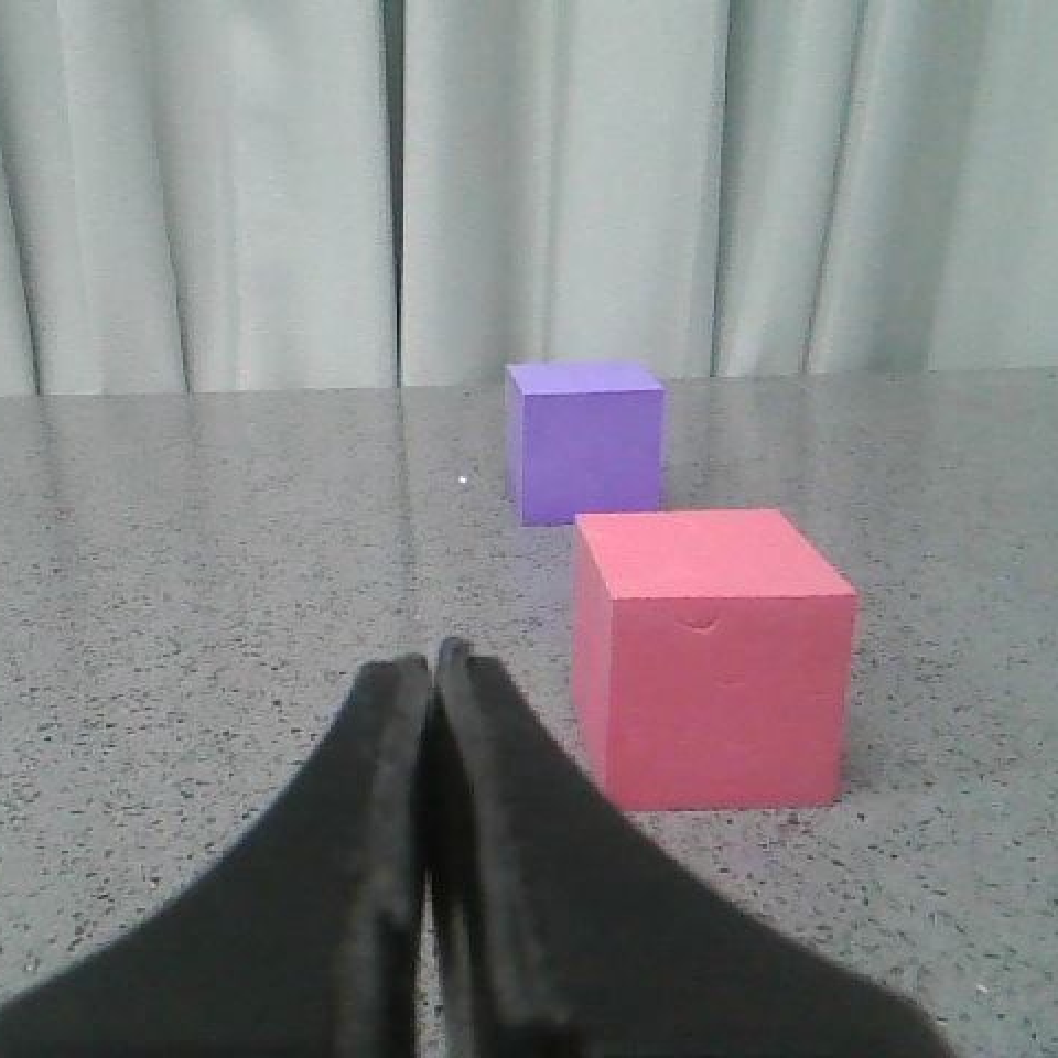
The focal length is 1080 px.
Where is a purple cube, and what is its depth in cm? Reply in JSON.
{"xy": [583, 419], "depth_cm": 45.7}
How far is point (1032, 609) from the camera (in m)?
0.38
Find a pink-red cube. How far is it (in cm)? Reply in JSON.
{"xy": [715, 618], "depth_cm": 25.7}
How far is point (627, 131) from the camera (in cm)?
67.3
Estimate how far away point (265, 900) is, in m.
0.07
